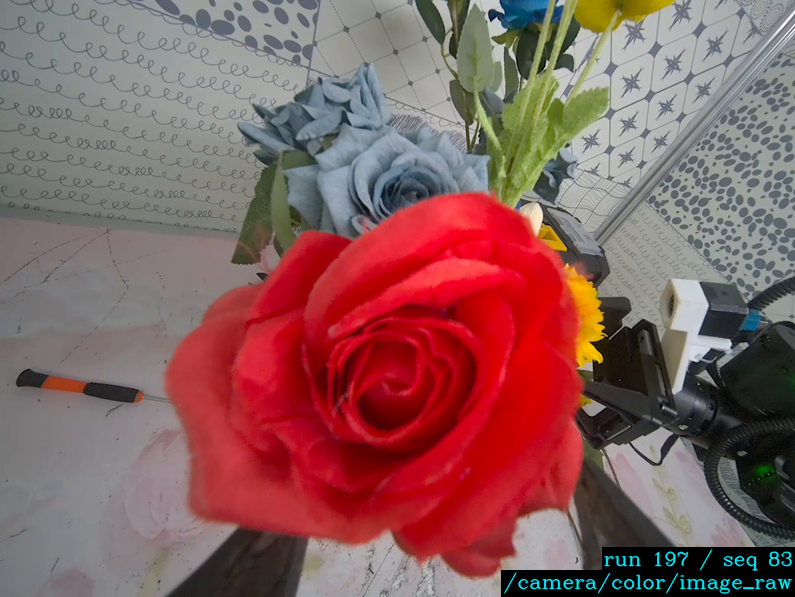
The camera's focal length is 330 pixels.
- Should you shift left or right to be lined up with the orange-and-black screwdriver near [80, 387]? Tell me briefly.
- Confirmed: left.
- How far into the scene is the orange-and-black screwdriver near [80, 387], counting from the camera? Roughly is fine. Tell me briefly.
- It's roughly 331mm from the lens.
